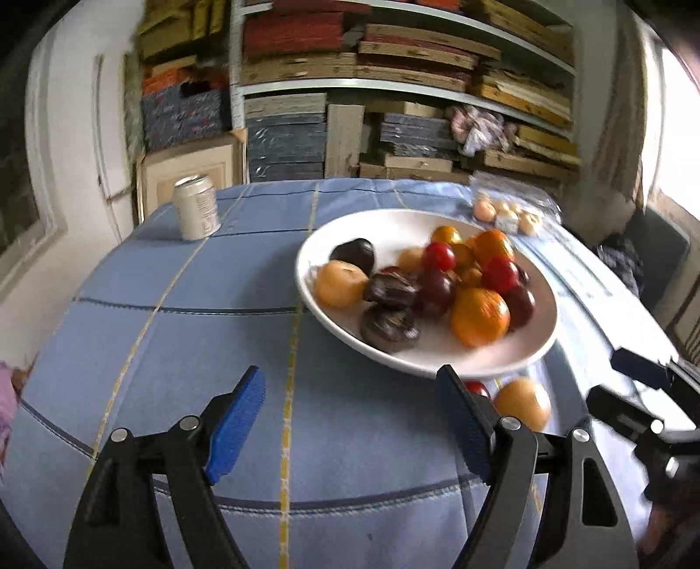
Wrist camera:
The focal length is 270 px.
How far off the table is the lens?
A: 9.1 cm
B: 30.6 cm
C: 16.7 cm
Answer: C
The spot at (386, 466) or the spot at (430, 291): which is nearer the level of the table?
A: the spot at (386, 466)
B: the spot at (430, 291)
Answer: A
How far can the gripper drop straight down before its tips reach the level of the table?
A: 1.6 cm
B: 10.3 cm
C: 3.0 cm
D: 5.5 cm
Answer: D
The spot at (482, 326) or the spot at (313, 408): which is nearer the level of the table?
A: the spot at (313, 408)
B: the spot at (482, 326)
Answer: A
